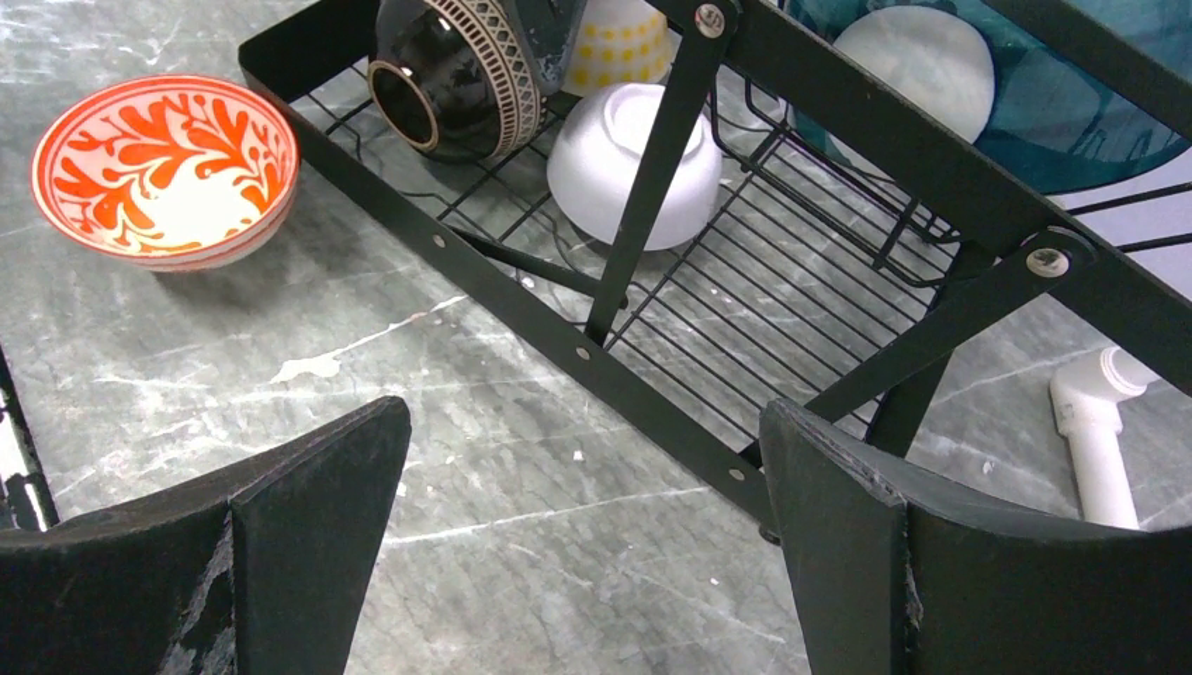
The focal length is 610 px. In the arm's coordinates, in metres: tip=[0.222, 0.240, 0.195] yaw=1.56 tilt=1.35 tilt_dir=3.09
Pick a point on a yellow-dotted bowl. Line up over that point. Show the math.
Yellow-dotted bowl: at (623, 52)
Spot straight below the gripper: (527, 536)
Gap right in the picture: about 0.040 m
Gap up in the picture: about 0.301 m
Picture right, in the arm's axes = (cos(yaw), sin(yaw)) = (cos(1.56), sin(1.56)) = (0.011, 1.000)
Picture up, in the arm's axes = (-sin(yaw), cos(yaw)) = (-1.000, 0.011)
Move = gap right * picture right + gap up * picture up = 0.040 * (0.011, 1.000) + 0.301 * (-1.000, 0.011) = (-0.301, 0.043) m
New position = tip + move = (0.222, 0.240) + (-0.301, 0.043) = (-0.079, 0.283) m
Distance to move = sqrt((-0.301)^2 + 0.043^2) = 0.304 m
Lined up already (within 0.02 m)? 0.304 >= 0.02, so no
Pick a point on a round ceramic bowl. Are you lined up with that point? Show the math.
Round ceramic bowl: at (167, 155)
Spot straight below the gripper: (527, 536)
Gap right in the picture: about -0.216 m
Gap up in the picture: about 0.192 m
Picture right, in the arm's axes = (cos(yaw), sin(yaw)) = (cos(1.56), sin(1.56)) = (0.011, 1.000)
Picture up, in the arm's axes = (-sin(yaw), cos(yaw)) = (-1.000, 0.011)
Move = gap right * picture right + gap up * picture up = -0.216 * (0.011, 1.000) + 0.192 * (-1.000, 0.011) = (-0.194, -0.214) m
New position = tip + move = (0.222, 0.240) + (-0.194, -0.214) = (0.028, 0.026) m
Distance to move = sqrt((-0.194)^2 + (-0.214)^2) = 0.289 m
Lined up (within 0.02 m)? 0.289 >= 0.02, so no
